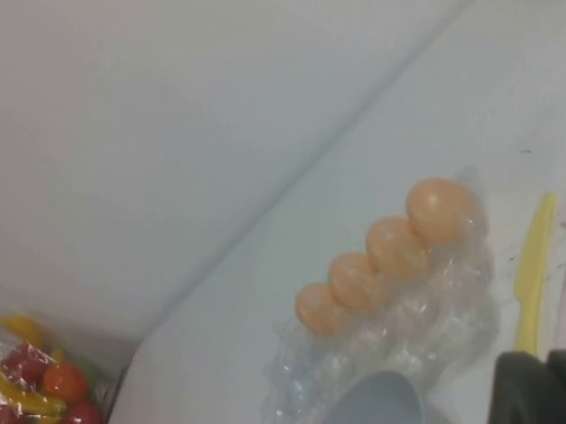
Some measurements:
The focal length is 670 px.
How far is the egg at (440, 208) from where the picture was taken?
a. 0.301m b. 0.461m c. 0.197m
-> b. 0.461m
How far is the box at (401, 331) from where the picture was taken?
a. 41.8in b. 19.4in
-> b. 19.4in
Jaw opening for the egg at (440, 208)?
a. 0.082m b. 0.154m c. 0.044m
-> c. 0.044m
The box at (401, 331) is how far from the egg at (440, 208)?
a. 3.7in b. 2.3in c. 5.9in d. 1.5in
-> a. 3.7in
